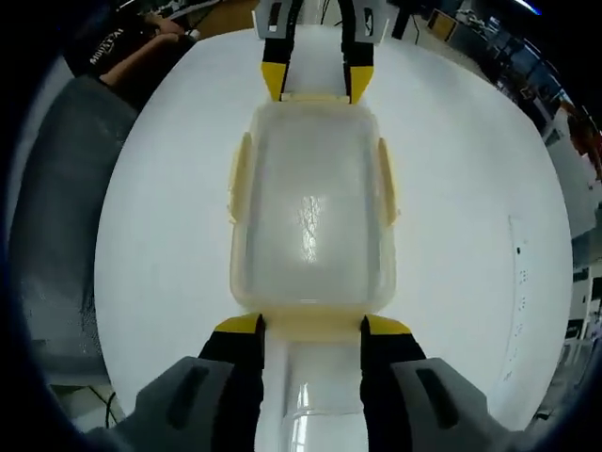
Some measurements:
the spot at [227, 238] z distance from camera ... 16 cm
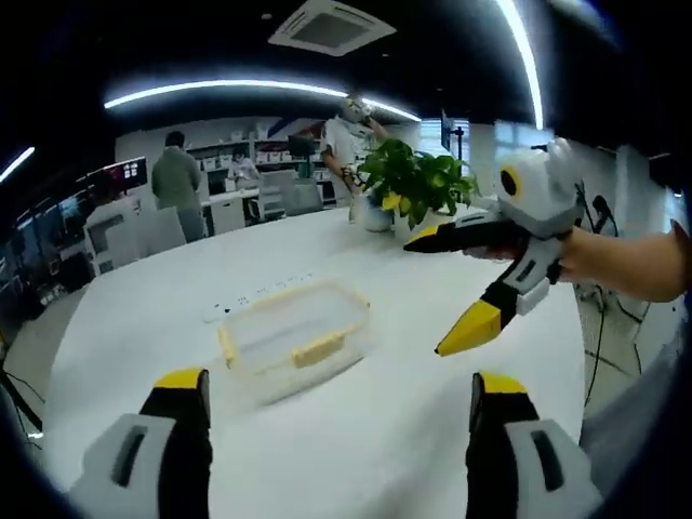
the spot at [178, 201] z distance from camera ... 177 cm
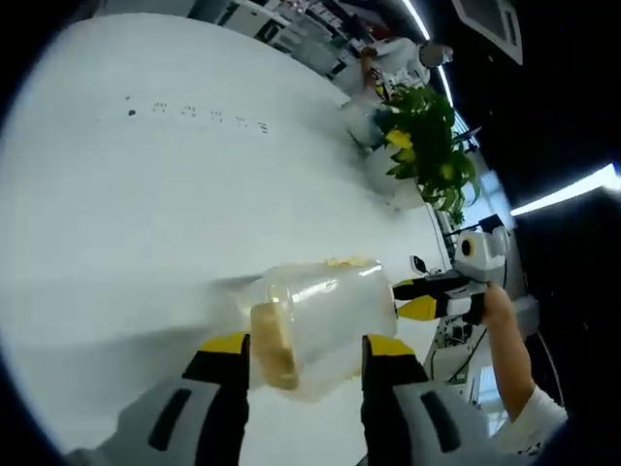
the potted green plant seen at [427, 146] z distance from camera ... 37 cm
